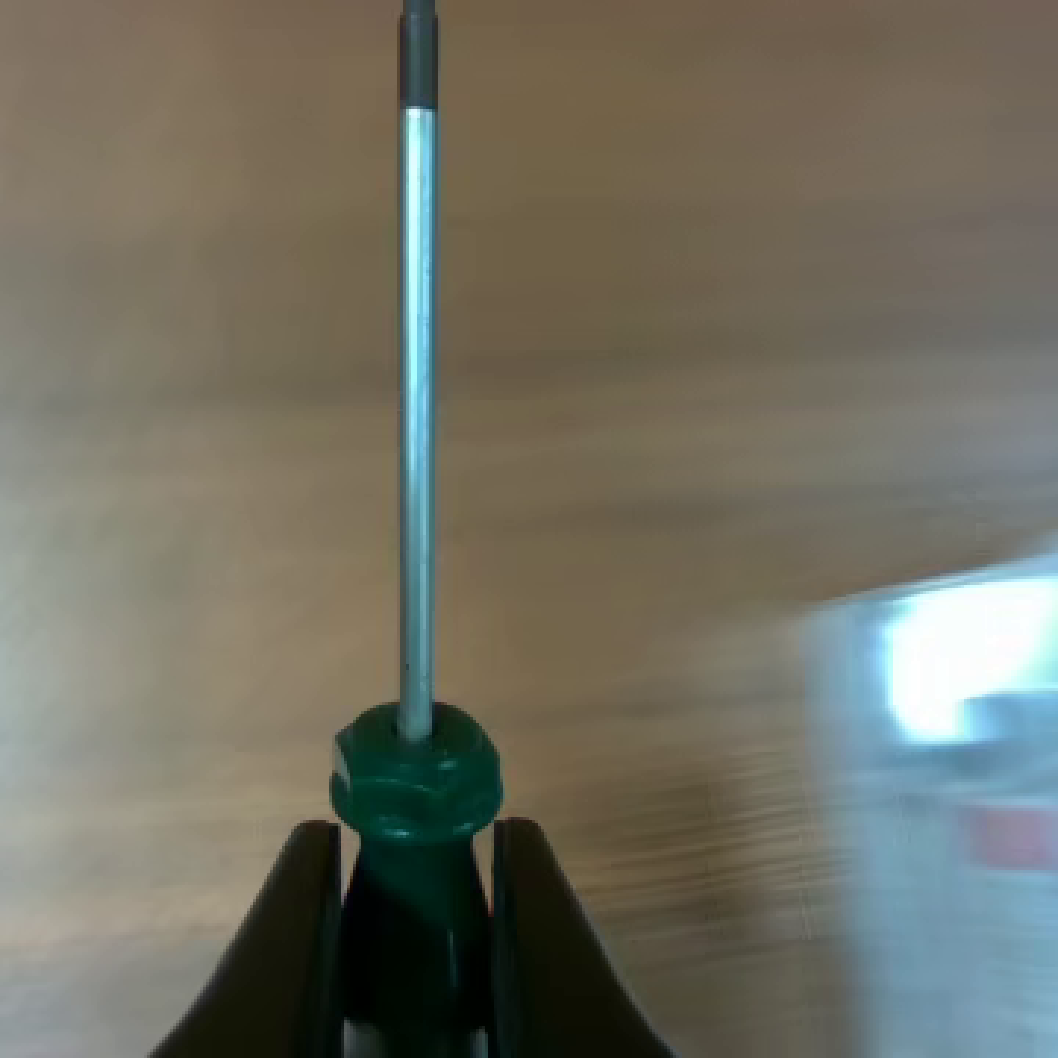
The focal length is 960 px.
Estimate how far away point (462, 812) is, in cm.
7.9
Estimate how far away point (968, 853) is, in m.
0.272
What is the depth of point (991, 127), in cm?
30.3
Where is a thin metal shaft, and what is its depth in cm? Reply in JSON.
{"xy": [418, 116], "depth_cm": 7.1}
